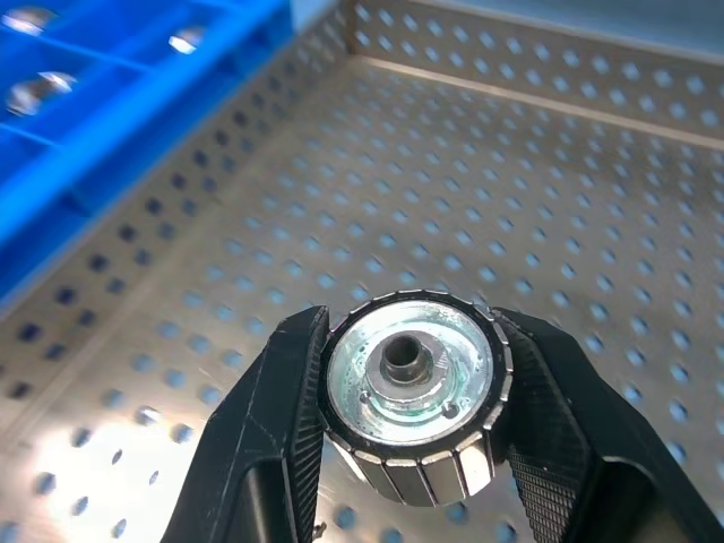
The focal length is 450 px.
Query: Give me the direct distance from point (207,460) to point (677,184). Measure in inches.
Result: 10.9 in.
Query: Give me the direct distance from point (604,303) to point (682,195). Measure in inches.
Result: 3.6 in.
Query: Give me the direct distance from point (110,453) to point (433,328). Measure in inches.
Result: 5.7 in.
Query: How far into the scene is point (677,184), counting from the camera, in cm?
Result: 24.2 cm.
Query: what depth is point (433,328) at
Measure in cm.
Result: 8.7 cm.
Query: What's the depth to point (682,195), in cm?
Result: 23.8 cm.
